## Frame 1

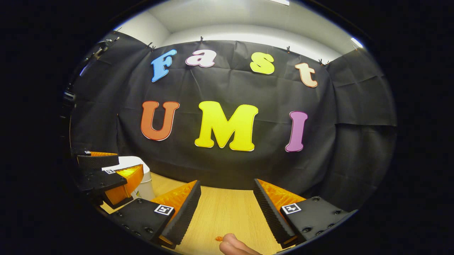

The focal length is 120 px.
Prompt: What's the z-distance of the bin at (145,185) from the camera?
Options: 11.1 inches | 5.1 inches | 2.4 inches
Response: 11.1 inches

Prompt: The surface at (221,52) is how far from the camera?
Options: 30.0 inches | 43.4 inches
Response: 30.0 inches

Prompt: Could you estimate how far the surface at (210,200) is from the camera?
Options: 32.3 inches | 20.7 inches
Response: 20.7 inches

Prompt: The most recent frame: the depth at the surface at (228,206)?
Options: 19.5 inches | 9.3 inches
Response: 19.5 inches

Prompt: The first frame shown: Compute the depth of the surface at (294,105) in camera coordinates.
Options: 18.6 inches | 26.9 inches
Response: 26.9 inches

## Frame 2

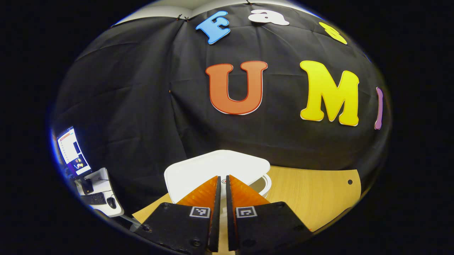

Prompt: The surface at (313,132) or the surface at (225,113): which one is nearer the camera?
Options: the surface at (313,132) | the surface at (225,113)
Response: the surface at (313,132)

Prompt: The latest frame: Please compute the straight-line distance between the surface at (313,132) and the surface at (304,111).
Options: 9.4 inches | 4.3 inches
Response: 4.3 inches

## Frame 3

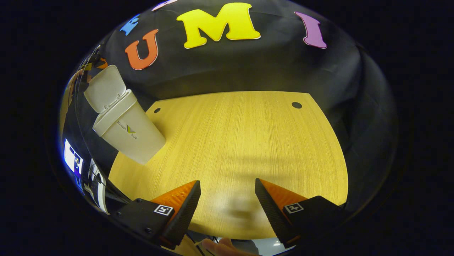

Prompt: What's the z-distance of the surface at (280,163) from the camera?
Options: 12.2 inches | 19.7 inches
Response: 12.2 inches

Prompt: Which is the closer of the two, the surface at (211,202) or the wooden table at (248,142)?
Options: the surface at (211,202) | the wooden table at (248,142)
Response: the surface at (211,202)

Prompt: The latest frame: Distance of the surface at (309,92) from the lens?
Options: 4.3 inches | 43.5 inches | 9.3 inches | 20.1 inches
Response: 20.1 inches

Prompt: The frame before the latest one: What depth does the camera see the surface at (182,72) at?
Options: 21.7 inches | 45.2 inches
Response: 21.7 inches

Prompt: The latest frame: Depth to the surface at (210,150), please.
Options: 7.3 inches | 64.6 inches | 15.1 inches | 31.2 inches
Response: 15.1 inches

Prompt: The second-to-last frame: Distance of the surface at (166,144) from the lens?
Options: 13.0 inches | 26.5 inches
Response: 26.5 inches

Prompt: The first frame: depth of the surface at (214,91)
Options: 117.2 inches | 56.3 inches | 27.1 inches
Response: 27.1 inches

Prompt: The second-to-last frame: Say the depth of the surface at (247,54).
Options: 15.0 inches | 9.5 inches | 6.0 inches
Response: 15.0 inches

